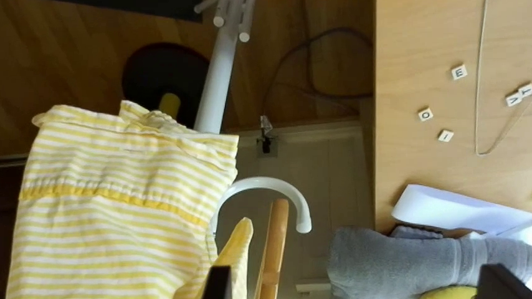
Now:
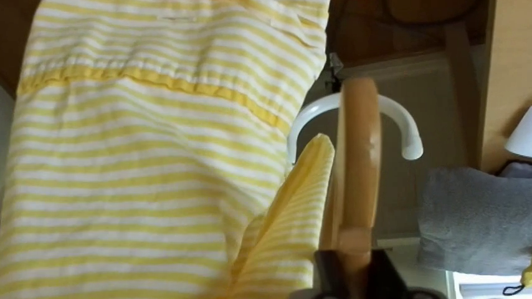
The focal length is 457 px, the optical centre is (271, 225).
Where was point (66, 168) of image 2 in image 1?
[56, 255]
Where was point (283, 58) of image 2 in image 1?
[203, 180]
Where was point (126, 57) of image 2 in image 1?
[98, 179]
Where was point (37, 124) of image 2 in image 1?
[36, 224]
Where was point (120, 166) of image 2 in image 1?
[93, 255]
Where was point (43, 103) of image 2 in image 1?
[40, 209]
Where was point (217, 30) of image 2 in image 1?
[161, 163]
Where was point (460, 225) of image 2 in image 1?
[359, 276]
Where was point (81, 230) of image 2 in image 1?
[67, 297]
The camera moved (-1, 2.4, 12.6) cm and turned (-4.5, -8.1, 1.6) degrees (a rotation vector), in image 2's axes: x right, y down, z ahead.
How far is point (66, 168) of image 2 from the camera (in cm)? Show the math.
In image 1: (56, 255)
Lens distortion: small
With the camera's turn undone = (56, 255) rotated by (4.5, 8.1, -1.6) degrees = (131, 223)
Disparity in x = 131 - 66 = 65 px
Pixels from centre = 131 - 271 = -140 px
Depth = (focal length * move right - pixels from centre * move ahead) / disparity = (457 * (-1) - (-140) * 12.6) / 65 = (-457 - (-1764)) / 65 = 1307 / 65 = 20.1 cm
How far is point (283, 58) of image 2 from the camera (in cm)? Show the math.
In image 1: (203, 180)
Lens distortion: small
With the camera's turn undone = (203, 180) rotated by (4.5, 8.1, -1.6) degrees = (266, 145)
Disparity in y = 145 - 58 = 87 px
Pixels from centre = 145 - 225 = -80 px
Depth = (focal length * move down - pixels from centre * move ahead) / disparity = (457 * 2.4 - (-80) * 12.6) / 87 = (1096.8 - (-1008)) / 87 = 2104.8 / 87 = 24.2 cm
